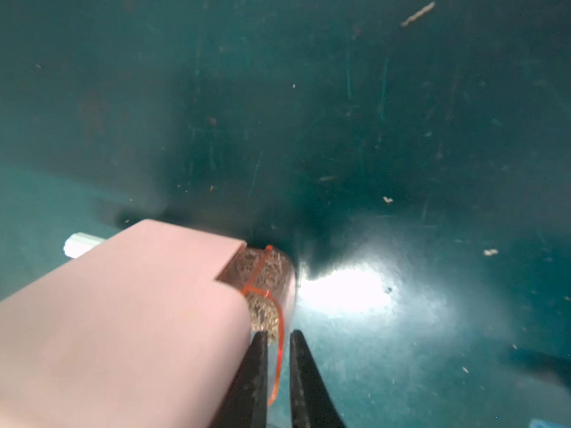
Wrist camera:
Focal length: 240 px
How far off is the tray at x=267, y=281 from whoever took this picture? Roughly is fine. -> roughly 10 centimetres
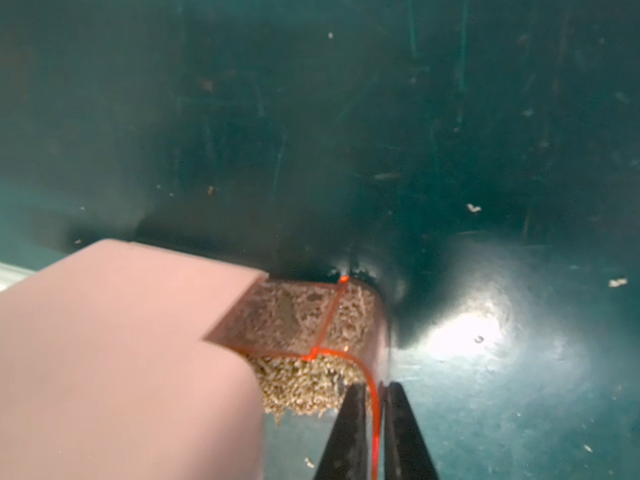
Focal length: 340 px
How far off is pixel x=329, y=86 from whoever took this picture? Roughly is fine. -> roughly 8 centimetres
